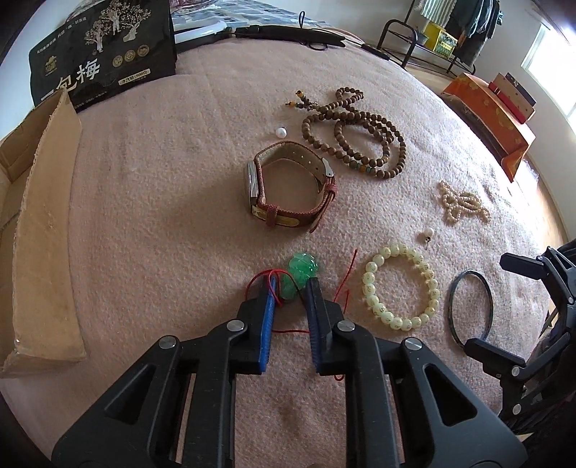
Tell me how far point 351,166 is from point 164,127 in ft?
0.55

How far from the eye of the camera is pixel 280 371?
99 millimetres

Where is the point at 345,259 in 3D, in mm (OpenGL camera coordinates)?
(35, -20, -132)

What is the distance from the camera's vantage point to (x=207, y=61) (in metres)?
0.24

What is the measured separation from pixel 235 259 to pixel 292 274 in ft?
0.11

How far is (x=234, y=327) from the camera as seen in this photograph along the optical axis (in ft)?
0.25

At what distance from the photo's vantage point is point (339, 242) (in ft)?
0.45

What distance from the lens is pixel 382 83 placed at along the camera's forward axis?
0.865ft

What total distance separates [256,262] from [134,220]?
8.7 centimetres

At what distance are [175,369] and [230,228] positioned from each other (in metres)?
0.09

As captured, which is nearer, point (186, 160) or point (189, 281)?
point (189, 281)

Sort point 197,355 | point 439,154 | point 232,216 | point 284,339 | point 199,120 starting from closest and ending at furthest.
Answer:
point 197,355
point 284,339
point 232,216
point 199,120
point 439,154

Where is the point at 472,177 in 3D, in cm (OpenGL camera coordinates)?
(23.0, 6.2, -20.2)

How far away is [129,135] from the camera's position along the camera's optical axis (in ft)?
0.51

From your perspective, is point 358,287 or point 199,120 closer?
point 358,287

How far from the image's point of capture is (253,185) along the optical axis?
0.12 m

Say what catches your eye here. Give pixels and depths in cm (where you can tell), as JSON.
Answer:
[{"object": "green pendant", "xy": [304, 268], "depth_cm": 12.2}, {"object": "black pouch", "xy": [101, 65]}, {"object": "red-strapped watch", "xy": [288, 216], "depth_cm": 12.4}, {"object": "red cord", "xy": [350, 269]}, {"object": "cardboard box", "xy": [47, 216]}, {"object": "pale bead bracelet", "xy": [372, 267]}]

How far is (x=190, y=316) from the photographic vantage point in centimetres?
10.4
